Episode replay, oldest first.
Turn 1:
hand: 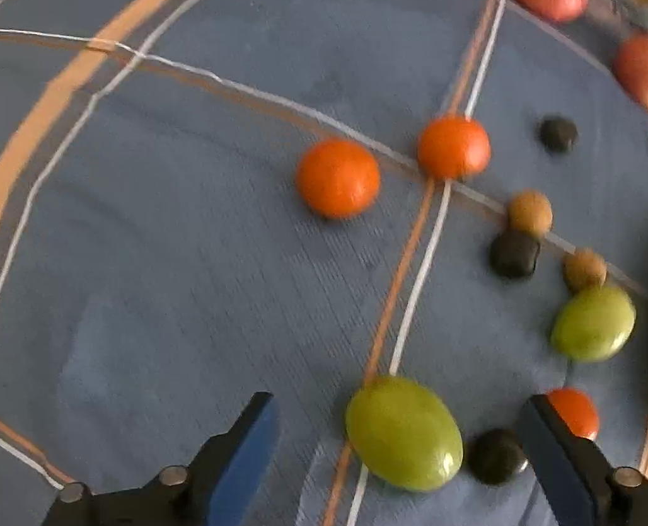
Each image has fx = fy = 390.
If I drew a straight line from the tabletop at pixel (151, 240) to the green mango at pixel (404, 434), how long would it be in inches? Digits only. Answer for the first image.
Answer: 5.2
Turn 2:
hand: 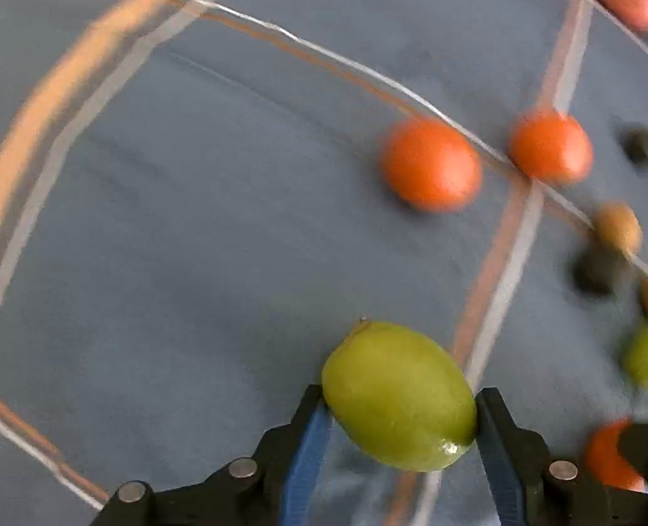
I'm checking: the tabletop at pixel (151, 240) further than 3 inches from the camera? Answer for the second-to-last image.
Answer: Yes.
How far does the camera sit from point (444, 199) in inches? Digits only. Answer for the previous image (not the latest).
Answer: 7.6
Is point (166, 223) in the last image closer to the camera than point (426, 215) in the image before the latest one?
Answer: Yes.
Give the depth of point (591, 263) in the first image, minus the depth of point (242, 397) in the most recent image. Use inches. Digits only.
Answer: 2.0
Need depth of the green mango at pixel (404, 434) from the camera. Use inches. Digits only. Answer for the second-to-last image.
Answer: 5.0
